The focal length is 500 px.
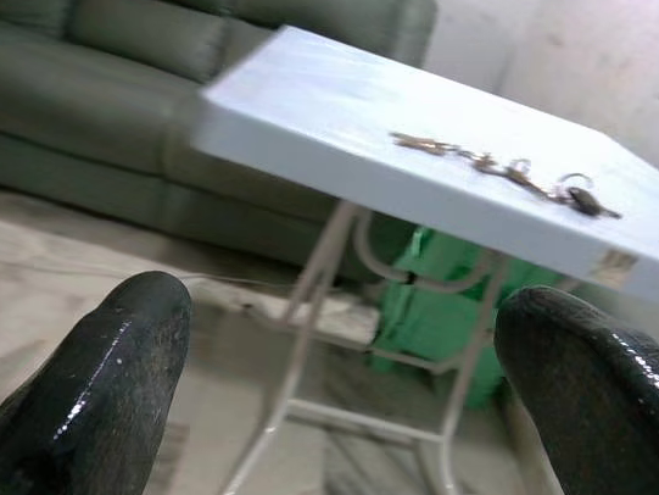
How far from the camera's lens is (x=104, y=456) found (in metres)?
0.062

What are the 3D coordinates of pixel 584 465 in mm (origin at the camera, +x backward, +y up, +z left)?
(-75, -33, -38)

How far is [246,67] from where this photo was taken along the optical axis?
1.834 ft

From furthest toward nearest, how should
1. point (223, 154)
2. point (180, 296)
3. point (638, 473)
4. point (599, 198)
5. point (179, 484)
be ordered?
point (179, 484)
point (599, 198)
point (223, 154)
point (180, 296)
point (638, 473)

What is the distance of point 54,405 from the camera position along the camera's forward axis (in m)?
0.057

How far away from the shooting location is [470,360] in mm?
965

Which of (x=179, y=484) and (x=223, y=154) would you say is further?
(x=179, y=484)

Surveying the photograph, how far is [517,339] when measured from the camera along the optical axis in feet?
0.315

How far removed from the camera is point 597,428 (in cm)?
7.2

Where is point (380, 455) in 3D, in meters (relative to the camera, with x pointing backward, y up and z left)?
(-1.065, -0.449, -0.110)

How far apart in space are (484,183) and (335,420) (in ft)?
2.596

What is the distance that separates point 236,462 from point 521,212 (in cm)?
74.1

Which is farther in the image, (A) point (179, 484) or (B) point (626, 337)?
(A) point (179, 484)

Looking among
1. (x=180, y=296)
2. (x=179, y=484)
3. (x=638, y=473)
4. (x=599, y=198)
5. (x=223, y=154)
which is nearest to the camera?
(x=638, y=473)

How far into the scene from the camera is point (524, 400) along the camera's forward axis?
0.093 metres

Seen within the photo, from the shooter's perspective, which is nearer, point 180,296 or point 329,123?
point 180,296

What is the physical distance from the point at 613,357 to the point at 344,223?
0.708m

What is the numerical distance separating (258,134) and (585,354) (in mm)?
370

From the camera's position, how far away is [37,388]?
0.060 meters

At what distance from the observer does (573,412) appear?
0.255 ft

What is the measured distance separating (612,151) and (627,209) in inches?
15.66

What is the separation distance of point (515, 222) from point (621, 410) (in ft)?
1.322

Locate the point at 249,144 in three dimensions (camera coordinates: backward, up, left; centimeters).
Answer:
(-41.9, 8.6, 6.7)
